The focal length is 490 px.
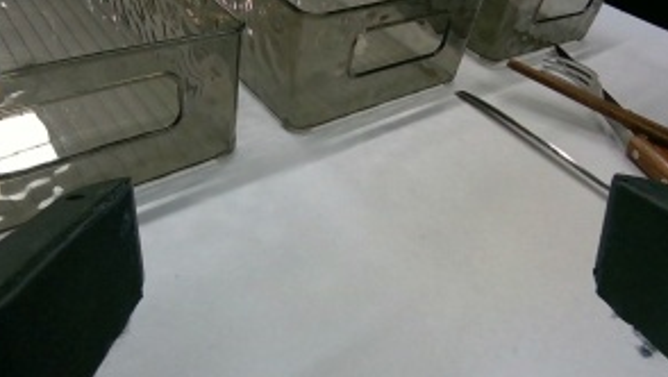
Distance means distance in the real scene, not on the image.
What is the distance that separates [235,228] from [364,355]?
84mm

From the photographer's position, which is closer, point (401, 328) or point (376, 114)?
point (401, 328)

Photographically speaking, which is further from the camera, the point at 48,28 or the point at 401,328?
the point at 48,28

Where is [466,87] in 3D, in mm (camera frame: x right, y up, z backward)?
(100, 76, -367)

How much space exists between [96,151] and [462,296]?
0.176m

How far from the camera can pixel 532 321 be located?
0.730 ft

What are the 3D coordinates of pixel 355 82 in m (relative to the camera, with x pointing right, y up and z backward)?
(0.013, 0.064, -0.295)

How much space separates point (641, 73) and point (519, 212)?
0.852ft

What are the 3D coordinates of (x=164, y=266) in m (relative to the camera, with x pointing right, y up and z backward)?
(-0.073, -0.033, -0.213)

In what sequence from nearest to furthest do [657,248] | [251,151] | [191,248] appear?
[657,248], [191,248], [251,151]

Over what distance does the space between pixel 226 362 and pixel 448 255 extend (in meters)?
0.116

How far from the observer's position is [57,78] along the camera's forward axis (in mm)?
182

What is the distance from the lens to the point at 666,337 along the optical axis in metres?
0.079

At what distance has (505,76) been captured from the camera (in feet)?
1.280

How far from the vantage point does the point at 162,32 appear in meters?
0.303

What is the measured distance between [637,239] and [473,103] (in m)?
0.278

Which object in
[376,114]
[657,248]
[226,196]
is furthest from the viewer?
[376,114]

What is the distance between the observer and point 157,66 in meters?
0.205

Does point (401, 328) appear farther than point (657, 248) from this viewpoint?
Yes

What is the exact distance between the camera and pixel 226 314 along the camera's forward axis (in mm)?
202

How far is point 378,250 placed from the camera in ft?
0.784

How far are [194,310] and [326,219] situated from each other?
0.078 m

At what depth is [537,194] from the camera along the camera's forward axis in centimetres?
28.8
